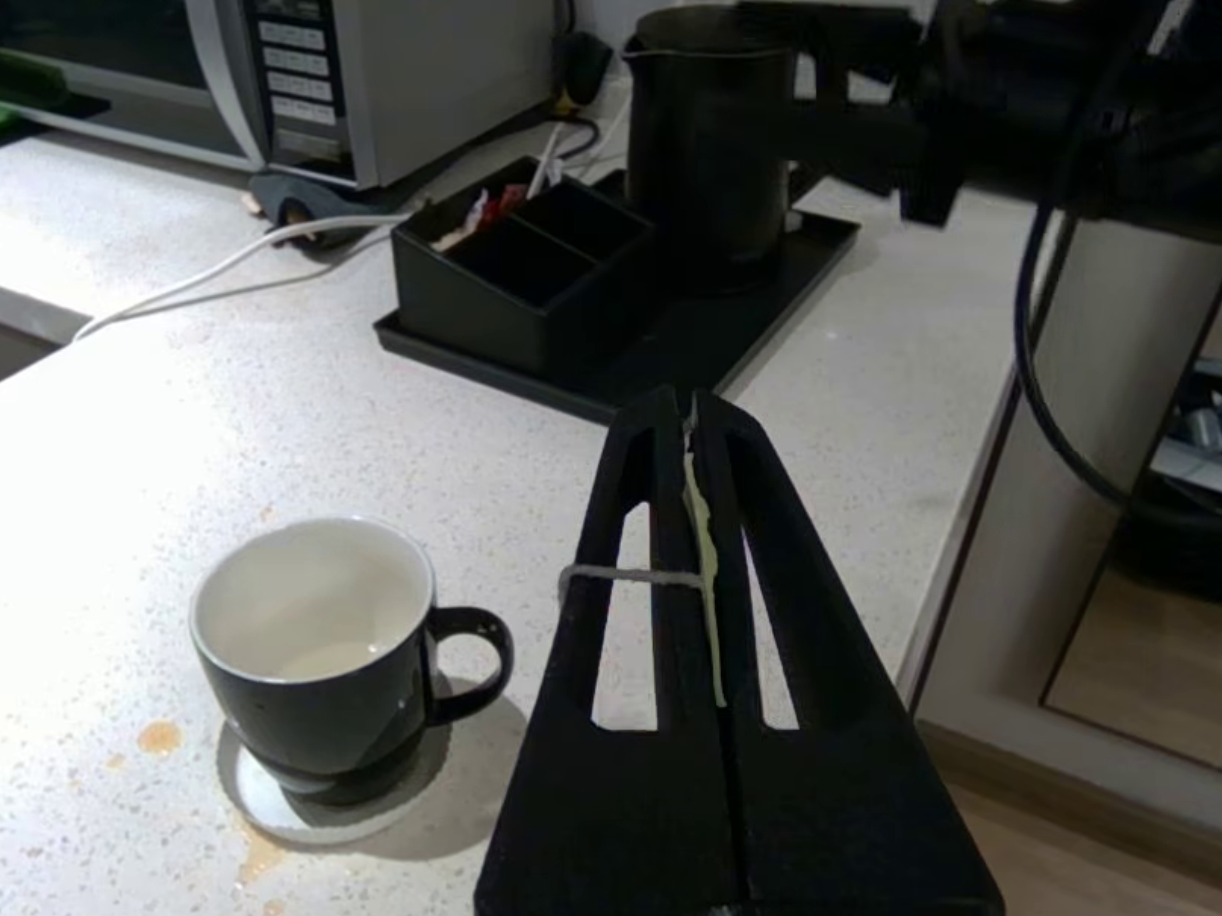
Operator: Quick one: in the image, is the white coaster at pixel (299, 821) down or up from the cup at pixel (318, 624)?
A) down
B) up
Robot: A) down
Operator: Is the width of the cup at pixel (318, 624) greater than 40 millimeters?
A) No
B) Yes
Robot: B) Yes
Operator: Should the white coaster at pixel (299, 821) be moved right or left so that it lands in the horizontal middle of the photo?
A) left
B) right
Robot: B) right
